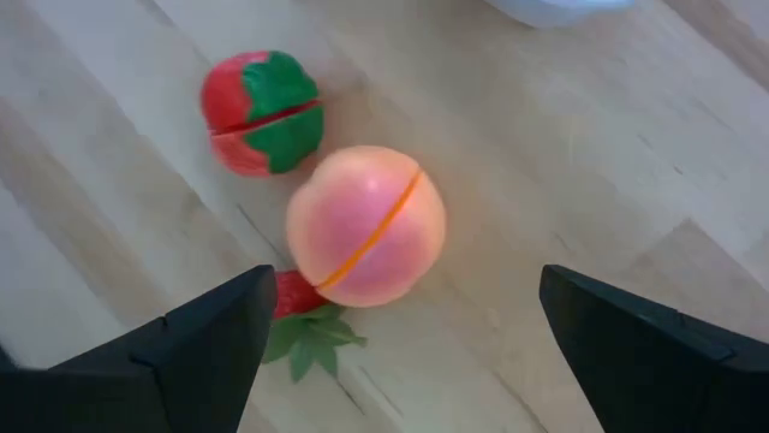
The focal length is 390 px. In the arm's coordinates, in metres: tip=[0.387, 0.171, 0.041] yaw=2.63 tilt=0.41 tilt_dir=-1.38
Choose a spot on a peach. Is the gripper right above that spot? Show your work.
Peach: at (365, 226)
Going straight down, the gripper lands at: (429, 270)
Error right in the picture ≈ -0.016 m
Error up in the picture ≈ 0.015 m
Picture right, in the arm's axes = (cos(yaw), sin(yaw)) = (cos(2.63), sin(2.63)) = (-0.872, 0.490)
Picture up, in the arm's axes = (-sin(yaw), cos(yaw)) = (-0.490, -0.872)
Move = error right · picture right + error up · picture up = -0.016 · (-0.872, 0.490) + 0.015 · (-0.490, -0.872) = (0.007, -0.021) m
Target = tip + move = (0.387, 0.171) + (0.007, -0.021) = (0.394, 0.150) m
Length of the move = √(0.007² + (-0.021)²) = 0.022 m
Lined up (within 0.02 m)? 0.022 ≥ 0.02, so no
